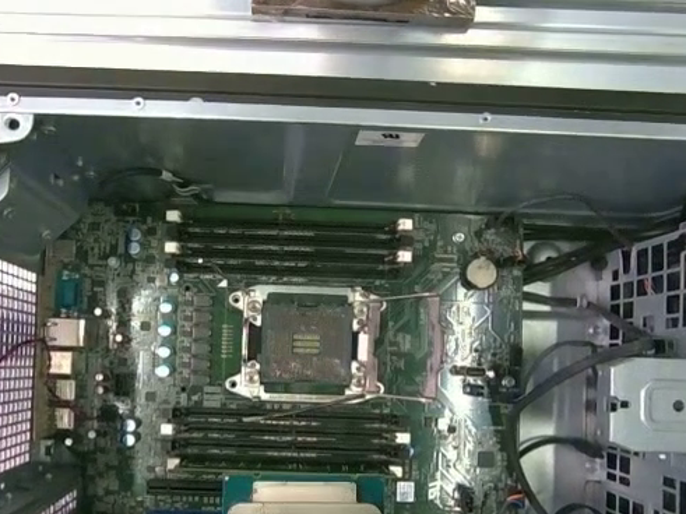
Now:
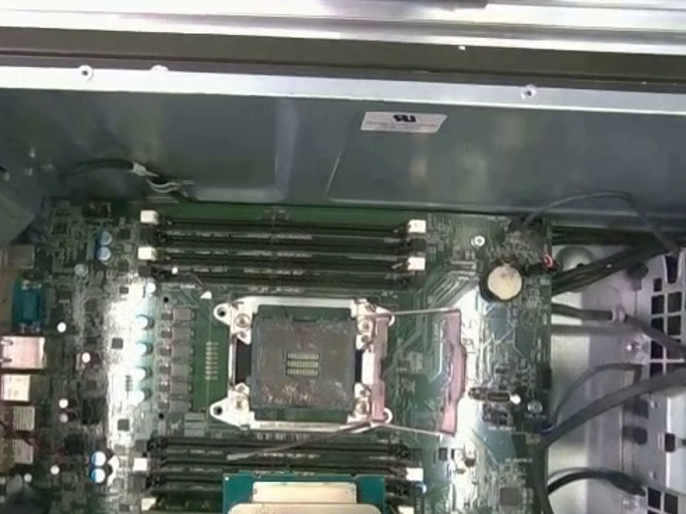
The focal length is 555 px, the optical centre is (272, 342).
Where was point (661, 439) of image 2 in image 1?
[605, 401]
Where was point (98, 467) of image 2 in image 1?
[129, 432]
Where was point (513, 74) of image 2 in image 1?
[477, 105]
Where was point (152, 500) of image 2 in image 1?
[177, 460]
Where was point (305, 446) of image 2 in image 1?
[308, 414]
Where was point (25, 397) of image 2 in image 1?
[68, 370]
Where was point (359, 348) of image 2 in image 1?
[355, 330]
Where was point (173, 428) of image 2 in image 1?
[194, 399]
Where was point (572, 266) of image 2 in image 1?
[542, 258]
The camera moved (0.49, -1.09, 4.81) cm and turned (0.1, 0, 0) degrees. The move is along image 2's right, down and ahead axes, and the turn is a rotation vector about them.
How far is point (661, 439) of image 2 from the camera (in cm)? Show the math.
Same point in image 1: (605, 401)
Lens distortion: small
Without the rotation = (605, 401) rotated by (-0.1, 0, 0) degrees = (605, 402)
Shift in x = 605 − 661 = -56 px
Pixels from centre = 605 − 272 = 333 px
Depth = (focal length × move right − pixels from centre × move ahead) / shift = (555 × 0.49 − 333 × 4.81) / (-56) = (271.95 − 1601.73) / (-56) = -1329.78 / (-56) = 23.7 cm
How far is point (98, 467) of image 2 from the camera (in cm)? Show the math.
Same point in image 1: (129, 432)
Lens distortion: small
Without the rotation = (129, 432) rotated by (-0.1, 0, 0) degrees = (129, 433)
Shift in y = 433 − 467 = -34 px
Pixels from centre = 433 − 342 = 91 px
Depth = (focal length × move down − pixels from centre × move ahead) / shift = (555 × (-1.09) − 91 × 4.81) / (-34) = (-604.95 − 437.71) / (-34) = -1042.66 / (-34) = 30.7 cm
